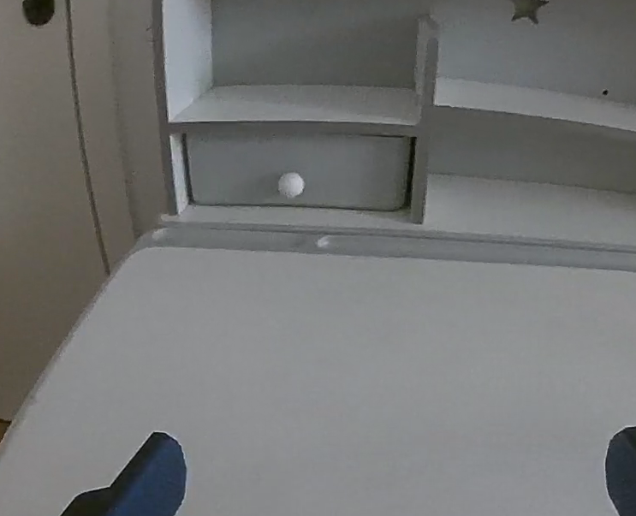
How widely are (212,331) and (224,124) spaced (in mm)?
213

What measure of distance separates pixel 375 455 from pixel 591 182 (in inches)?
20.29

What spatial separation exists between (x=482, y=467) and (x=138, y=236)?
2.084ft

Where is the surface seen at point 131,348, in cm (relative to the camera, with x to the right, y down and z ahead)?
(-13.8, 6.4, 36.6)

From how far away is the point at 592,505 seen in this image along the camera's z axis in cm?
23.8

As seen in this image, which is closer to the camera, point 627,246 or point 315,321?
point 315,321

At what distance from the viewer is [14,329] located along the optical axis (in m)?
0.899

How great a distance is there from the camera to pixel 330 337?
37.5cm

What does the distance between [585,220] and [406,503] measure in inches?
16.53

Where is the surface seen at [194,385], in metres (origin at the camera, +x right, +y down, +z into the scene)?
(-0.083, 0.082, 0.334)

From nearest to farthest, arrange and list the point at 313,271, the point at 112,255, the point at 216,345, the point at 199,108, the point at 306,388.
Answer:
the point at 306,388
the point at 216,345
the point at 313,271
the point at 199,108
the point at 112,255

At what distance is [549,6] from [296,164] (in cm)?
34.7

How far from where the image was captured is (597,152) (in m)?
0.600

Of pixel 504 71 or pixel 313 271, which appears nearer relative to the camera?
pixel 313 271

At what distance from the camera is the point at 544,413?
303 millimetres

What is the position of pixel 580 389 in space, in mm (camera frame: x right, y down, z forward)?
(177, 89, 317)

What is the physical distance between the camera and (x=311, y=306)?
40.8 cm

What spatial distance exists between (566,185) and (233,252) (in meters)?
0.434

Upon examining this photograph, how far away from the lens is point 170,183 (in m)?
0.531

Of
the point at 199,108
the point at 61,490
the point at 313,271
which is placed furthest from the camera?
the point at 199,108

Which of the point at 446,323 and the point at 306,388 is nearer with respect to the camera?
the point at 306,388

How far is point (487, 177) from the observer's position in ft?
2.093

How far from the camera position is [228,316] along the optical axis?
1.313 feet
